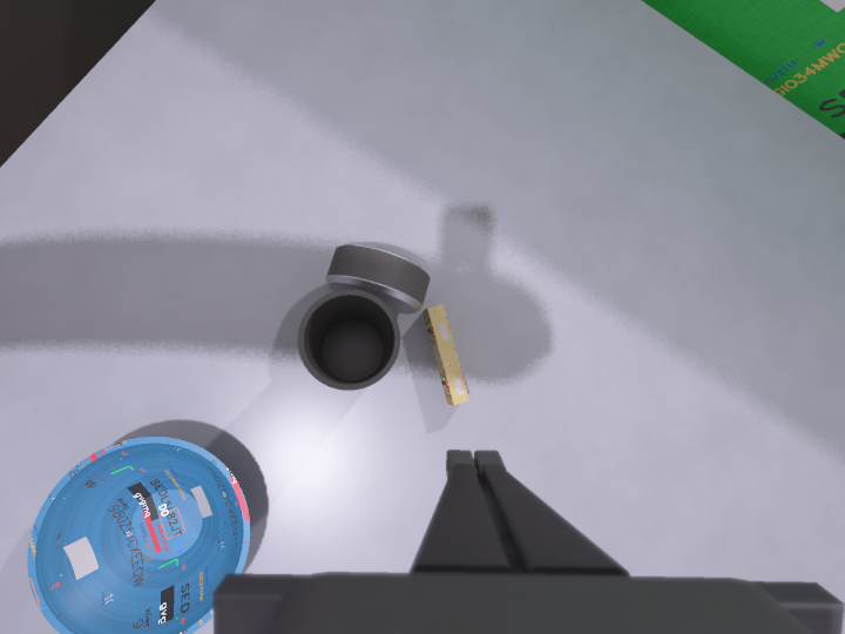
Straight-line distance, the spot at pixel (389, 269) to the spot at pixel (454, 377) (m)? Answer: 0.118
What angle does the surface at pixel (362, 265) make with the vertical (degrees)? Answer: 71
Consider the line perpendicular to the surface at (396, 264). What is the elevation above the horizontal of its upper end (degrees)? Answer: 76
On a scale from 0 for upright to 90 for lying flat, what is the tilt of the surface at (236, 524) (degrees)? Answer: 41
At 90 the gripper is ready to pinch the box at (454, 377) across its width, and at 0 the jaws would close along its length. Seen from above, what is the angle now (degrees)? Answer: 74
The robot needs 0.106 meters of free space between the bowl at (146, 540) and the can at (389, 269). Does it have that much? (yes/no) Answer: yes
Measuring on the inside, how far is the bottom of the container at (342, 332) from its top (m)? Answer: 0.110
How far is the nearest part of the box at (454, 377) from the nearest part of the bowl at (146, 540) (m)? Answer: 0.181
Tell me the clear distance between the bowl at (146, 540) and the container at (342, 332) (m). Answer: 0.099
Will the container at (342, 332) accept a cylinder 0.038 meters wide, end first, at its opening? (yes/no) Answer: yes
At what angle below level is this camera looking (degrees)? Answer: 78
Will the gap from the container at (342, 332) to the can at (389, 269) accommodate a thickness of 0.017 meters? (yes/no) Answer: no
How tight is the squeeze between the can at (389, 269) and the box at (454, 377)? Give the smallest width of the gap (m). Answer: 0.008
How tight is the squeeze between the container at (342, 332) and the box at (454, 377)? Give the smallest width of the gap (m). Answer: 0.040
